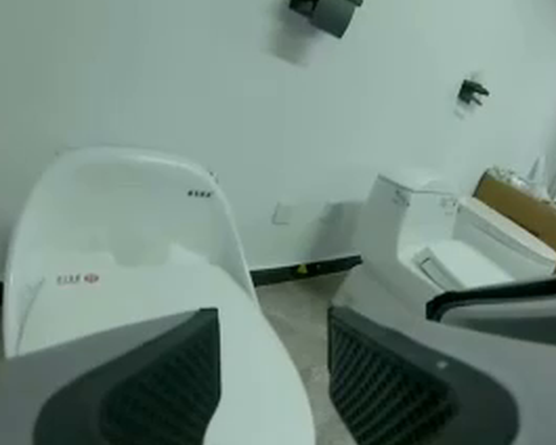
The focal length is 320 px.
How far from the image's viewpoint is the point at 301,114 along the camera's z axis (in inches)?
38.37

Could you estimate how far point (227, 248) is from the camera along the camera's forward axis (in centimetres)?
63.2

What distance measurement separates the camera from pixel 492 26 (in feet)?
4.24

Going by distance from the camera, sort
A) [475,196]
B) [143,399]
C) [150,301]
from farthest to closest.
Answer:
[475,196]
[150,301]
[143,399]

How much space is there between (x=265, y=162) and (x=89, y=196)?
61.1 centimetres

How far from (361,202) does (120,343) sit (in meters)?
1.39

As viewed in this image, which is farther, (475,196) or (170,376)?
(475,196)

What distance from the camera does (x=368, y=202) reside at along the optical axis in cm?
115.4

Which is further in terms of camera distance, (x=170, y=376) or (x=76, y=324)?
(x=76, y=324)

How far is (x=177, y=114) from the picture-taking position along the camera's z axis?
76.9 centimetres

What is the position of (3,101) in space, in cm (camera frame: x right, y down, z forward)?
(-61.4, -24.0, 53.6)

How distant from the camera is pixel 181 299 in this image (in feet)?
1.67

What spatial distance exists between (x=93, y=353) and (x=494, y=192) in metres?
2.56

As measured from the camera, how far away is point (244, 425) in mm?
373

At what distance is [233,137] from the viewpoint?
2.933 ft

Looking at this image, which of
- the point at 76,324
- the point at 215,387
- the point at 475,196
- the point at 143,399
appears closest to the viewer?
the point at 143,399

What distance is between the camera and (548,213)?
1.77 meters

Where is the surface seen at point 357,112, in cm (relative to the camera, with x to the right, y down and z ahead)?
(29.8, -40.1, 110.0)

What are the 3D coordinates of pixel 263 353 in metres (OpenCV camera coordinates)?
(-0.022, 0.200, 0.479)

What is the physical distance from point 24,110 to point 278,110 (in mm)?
683

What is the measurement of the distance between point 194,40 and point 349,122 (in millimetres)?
640

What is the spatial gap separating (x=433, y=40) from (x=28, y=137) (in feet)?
4.80

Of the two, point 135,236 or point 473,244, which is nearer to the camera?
point 135,236
